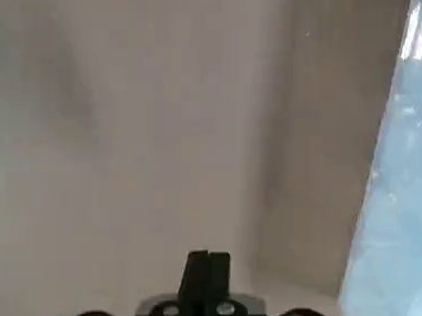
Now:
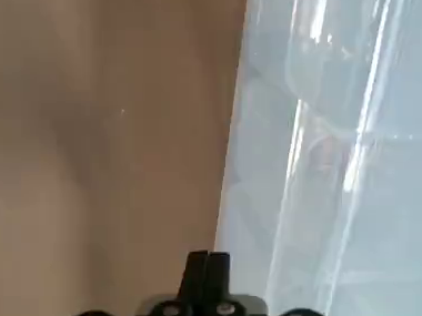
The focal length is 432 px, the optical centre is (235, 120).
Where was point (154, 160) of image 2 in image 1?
[324, 96]
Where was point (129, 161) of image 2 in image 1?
[303, 96]
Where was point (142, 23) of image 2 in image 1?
out of view
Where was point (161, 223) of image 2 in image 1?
[323, 154]
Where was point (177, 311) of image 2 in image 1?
on the gripper
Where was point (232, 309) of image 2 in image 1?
on the gripper
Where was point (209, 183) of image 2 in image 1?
[367, 119]
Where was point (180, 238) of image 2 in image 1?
[337, 169]
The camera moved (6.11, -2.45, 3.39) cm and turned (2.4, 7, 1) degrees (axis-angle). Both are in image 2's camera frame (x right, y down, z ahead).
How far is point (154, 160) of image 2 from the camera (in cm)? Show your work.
Same point in image 1: (324, 96)
Lens distortion: small
Corrected for the turn = (324, 96) rotated by (-2.4, -7, -1) degrees = (270, 113)
Shift in x = 270 - 154 = 116 px
Pixels from centre = 270 - 235 = 35 px
Depth = (focal length * move right - pixels from centre * move ahead) / shift = (432 * 6.11 - 35 * 3.39) / 116 = (2639.52 - 118.65) / 116 = 2520.87 / 116 = 21.7 cm
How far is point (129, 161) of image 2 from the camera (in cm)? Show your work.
Same point in image 1: (303, 96)
Lens distortion: small
Corrected for the turn = (303, 96) rotated by (-2.4, -7, -1) degrees = (249, 114)
Shift in x = 249 - 129 = 120 px
Pixels from centre = 249 - 235 = 14 px
Depth = (focal length * move right - pixels from centre * move ahead) / shift = (432 * 6.11 - 14 * 3.39) / 120 = (2639.52 - 47.46) / 120 = 2592.06 / 120 = 21.6 cm
